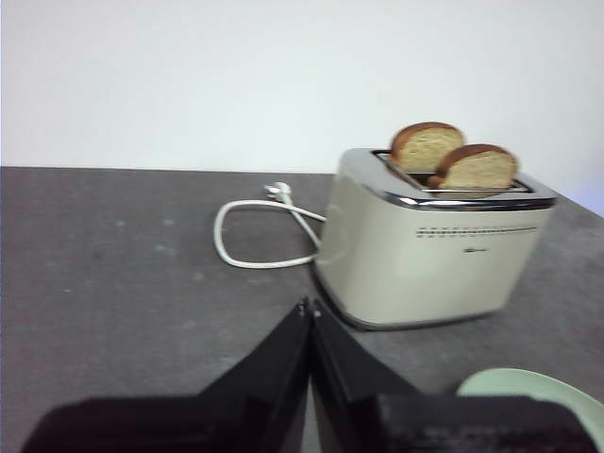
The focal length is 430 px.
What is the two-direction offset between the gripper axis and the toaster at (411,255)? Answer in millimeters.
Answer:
Shift 107 mm right and 111 mm down.
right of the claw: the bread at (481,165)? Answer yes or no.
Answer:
yes
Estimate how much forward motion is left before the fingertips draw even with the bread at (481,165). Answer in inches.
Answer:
13.1 in forward.
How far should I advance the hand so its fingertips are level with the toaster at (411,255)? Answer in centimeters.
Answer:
The toaster at (411,255): 29.1 cm.
